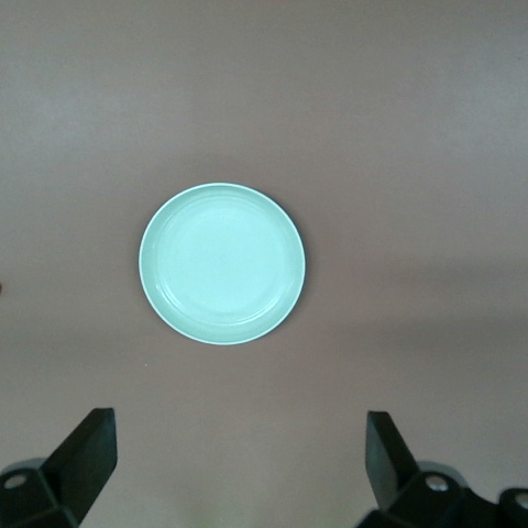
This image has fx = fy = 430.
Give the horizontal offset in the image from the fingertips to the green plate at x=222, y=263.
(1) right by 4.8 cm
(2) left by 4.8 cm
(2) left by 4.8 cm

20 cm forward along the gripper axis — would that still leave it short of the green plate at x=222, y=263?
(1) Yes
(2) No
(1) Yes

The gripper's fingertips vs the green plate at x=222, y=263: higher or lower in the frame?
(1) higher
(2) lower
(2) lower

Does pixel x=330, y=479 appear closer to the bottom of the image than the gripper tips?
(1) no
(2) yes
(2) yes

